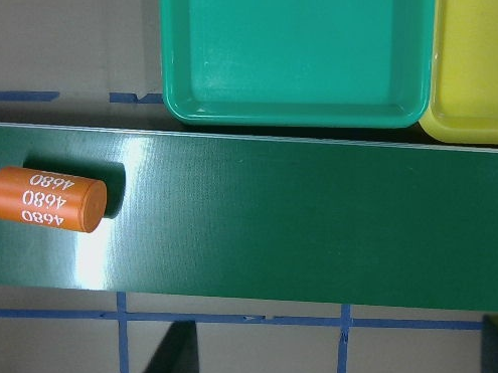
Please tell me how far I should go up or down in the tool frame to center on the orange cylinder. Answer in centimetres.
Aligning the fingers with the orange cylinder, as seen in the wrist camera, takes a vertical move of 0.2 centimeters up.
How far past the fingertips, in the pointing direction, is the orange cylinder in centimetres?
For the fingertips to be even with the orange cylinder, the arm must advance 23.2 centimeters.
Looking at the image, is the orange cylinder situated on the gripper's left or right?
To line up with the orange cylinder, the gripper must shift left.
